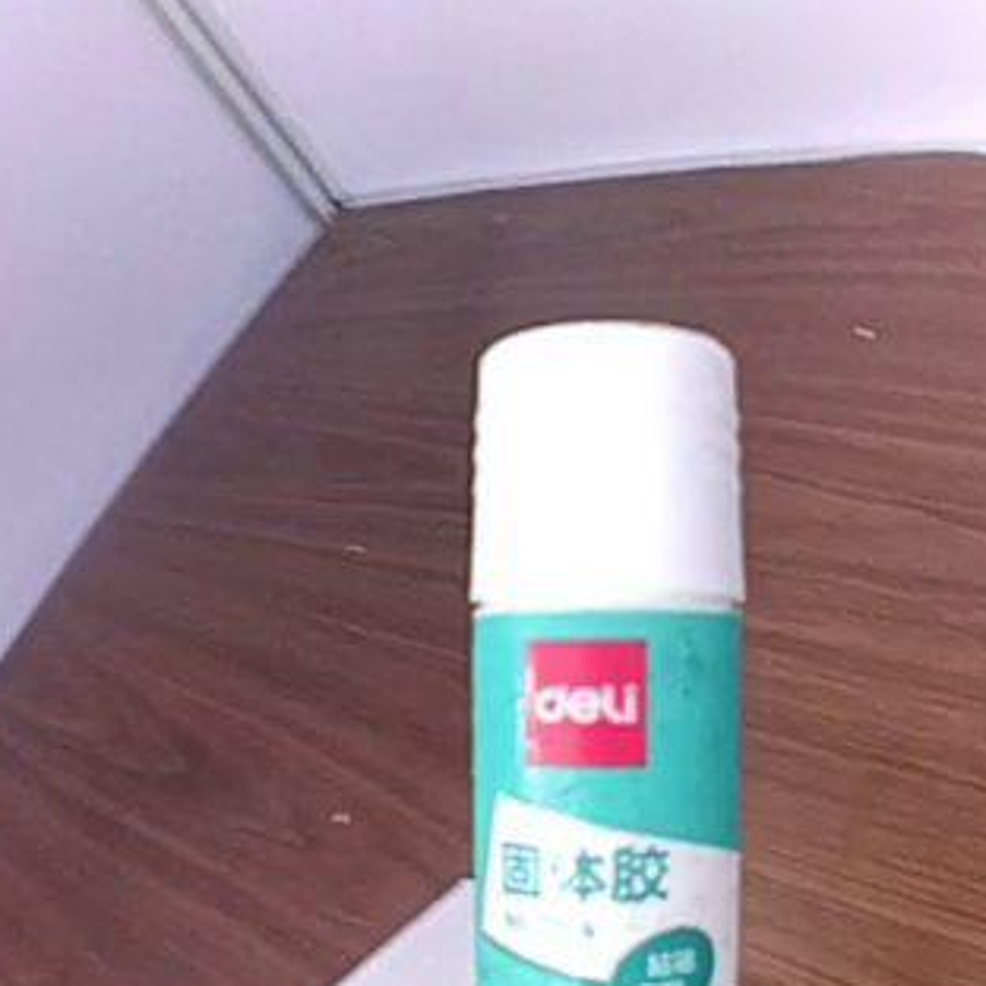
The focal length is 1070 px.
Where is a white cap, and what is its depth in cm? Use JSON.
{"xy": [608, 418], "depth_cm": 8.5}
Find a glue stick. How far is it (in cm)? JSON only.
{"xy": [608, 538], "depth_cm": 8.3}
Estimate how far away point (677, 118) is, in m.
0.622
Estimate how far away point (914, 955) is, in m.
0.286
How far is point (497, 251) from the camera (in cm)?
65.5
